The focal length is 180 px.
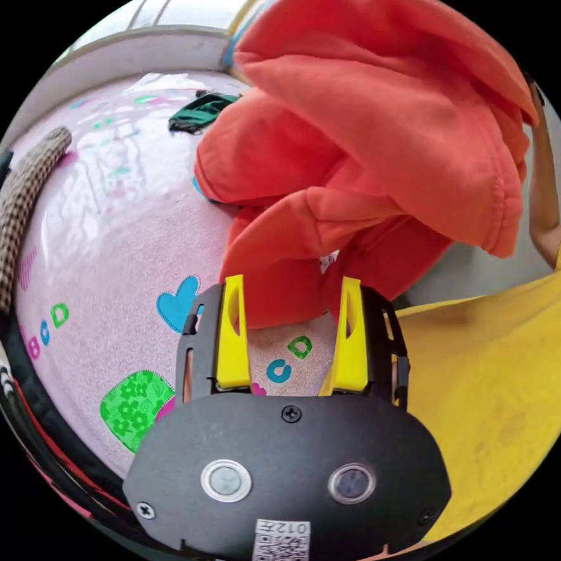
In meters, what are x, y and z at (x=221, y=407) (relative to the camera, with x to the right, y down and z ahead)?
(-0.020, 0.043, 0.049)

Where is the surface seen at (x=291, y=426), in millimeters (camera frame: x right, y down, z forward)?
(3, 45, 44)

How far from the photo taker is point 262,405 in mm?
50

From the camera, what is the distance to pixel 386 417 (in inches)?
1.68

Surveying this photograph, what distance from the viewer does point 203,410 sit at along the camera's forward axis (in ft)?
0.156

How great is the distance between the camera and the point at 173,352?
0.329 metres

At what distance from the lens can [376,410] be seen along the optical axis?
45mm

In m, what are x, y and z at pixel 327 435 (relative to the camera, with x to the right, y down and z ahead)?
(0.014, 0.048, 0.041)

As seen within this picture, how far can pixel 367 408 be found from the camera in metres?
0.046

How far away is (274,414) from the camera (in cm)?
4.7

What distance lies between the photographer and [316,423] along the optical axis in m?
0.044

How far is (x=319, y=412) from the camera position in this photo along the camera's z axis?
4.7 cm
